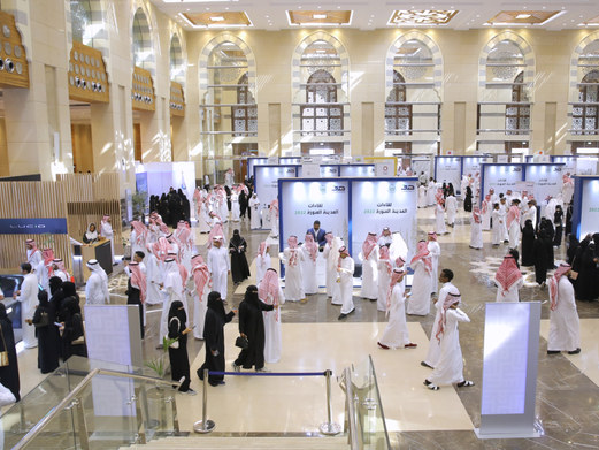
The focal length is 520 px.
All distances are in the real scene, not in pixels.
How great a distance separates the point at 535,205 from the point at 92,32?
47.2ft

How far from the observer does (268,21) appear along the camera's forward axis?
84.7 ft

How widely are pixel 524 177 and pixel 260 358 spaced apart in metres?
15.0

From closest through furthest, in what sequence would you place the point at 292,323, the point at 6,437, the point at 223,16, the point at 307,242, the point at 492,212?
the point at 6,437 < the point at 292,323 < the point at 307,242 < the point at 492,212 < the point at 223,16

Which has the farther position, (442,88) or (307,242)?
(442,88)

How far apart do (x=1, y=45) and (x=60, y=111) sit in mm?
2584

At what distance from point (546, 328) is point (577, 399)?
7.36 ft

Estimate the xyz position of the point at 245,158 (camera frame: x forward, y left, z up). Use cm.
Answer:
(2859, 296, 368)

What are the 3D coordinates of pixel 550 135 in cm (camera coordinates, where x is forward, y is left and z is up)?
(2815, -1395, 499)

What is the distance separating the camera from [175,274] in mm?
7128

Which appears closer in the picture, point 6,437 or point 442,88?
point 6,437

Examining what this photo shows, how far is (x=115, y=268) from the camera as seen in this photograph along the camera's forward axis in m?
11.9

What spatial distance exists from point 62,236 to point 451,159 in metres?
20.4

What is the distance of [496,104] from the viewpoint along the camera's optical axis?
93.6 feet

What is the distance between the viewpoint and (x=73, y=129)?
28.4 m

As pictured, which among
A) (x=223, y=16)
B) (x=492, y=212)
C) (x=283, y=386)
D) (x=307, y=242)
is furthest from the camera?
(x=223, y=16)

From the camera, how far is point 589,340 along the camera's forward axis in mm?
7170

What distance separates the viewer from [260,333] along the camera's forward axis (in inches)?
251

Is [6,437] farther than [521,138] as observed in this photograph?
No

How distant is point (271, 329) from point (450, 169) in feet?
69.6

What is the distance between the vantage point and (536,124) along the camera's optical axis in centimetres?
2793

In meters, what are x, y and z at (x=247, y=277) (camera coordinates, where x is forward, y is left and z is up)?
(10.84, 1.08, -1.11)

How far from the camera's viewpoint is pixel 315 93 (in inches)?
1179
